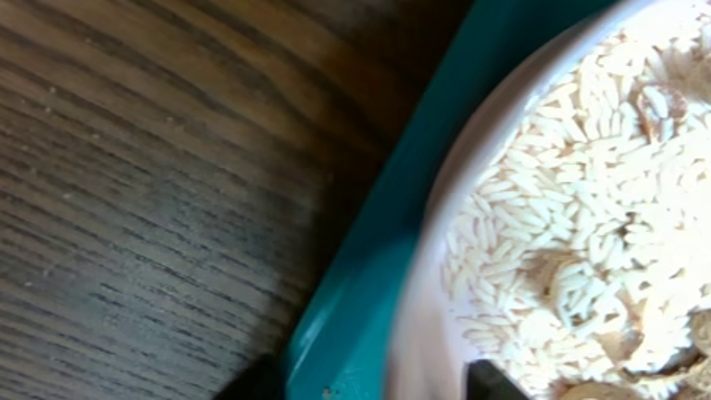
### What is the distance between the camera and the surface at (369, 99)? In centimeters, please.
It's 9.9 centimeters away.

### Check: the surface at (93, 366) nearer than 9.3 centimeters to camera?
No

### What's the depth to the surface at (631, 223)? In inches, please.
I'd estimate 3.6 inches.

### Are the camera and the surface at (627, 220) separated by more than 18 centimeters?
No

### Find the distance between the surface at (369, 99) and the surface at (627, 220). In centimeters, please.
Approximately 5.3 centimeters.

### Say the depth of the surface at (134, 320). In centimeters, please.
Approximately 11.5 centimeters.

